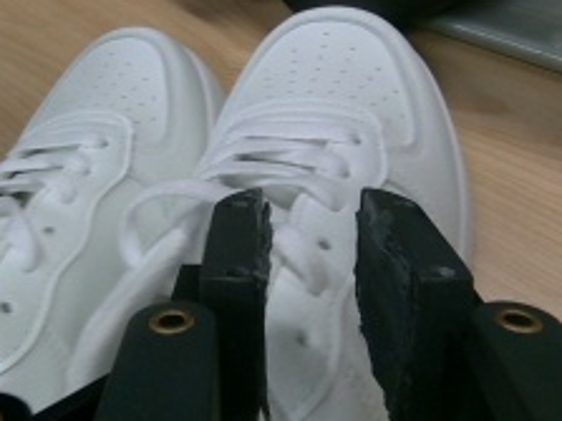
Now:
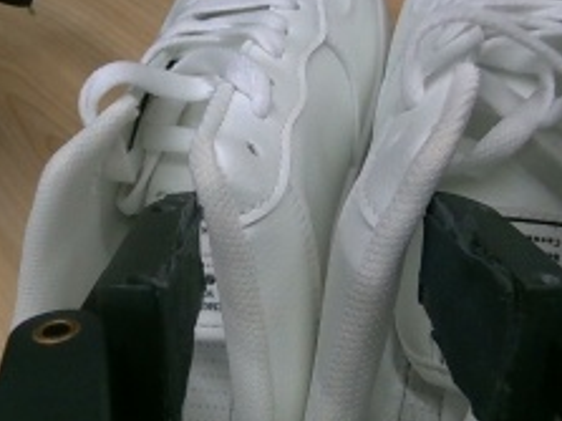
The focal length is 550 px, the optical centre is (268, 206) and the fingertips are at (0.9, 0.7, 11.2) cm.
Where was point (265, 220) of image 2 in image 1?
[15, 369]
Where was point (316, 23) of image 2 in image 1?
[120, 159]
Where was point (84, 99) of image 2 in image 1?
out of view
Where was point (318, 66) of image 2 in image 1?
[116, 201]
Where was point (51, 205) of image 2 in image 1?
out of view
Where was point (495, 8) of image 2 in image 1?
[247, 155]
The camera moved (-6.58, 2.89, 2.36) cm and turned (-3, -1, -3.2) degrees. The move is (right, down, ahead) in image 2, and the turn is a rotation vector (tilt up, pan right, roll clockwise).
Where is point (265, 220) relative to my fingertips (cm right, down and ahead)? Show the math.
Match in image 1: (15, 369)
Lens distortion: small
Without the rotation = (15, 369) rotated by (3, 1, 3.2) degrees = (22, 323)
Disparity in x = 22 - 265 = -243 px
Pixels from centre = 22 - 268 = -246 px
Depth = (focal length * move right - pixels from centre * move ahead) / disparity = (550 * (-6.58) - (-246) * 2.36) / (-243) = (-3619 - (-580.56)) / (-243) = -3038.44 / (-243) = 12.5 cm
Right of the camera = (x - centre x) * depth / focal length = (265 - 268) * 12.5 / 550 = -0.1 cm
Down from the camera = (y - centre y) * depth / focal length = (220 - 206) * 12.5 / 550 = 0.3 cm
From the fingertips = (right, down, depth) - fingertips = (-0.1, 0.3, 12.5) - (0.9, 0.7, 11.2) = (-1.0, -0.4, 1.3) cm
Would the fingertips close on that exact spot? maybe
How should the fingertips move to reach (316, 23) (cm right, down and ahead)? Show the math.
Match in image 1: (120, 159)
Lens distortion: small
Without the rotation = (120, 159) rotated by (3, 1, 3.2) degrees = (133, 122)
Disparity in x = 133 - 316 = -183 px
Pixels from centre = 133 - 268 = -135 px
Depth = (focal length * move right - pixels from centre * move ahead) / disparity = (550 * (-6.58) - (-135) * 2.36) / (-183) = (-3619 - (-318.6)) / (-183) = -3300.4 / (-183) = 18.0 cm
Right of the camera = (x - centre x) * depth / focal length = (316 - 268) * 18.0 / 550 = 1.6 cm
Down from the camera = (y - centre y) * depth / focal length = (23 - 206) * 18.0 / 550 = -6.0 cm
From the fingertips = (right, down, depth) - fingertips = (1.6, -6.0, 18.0) - (0.9, 0.7, 11.2) = (0.7, -6.7, 6.8) cm
Would the fingertips close on that exact spot? no
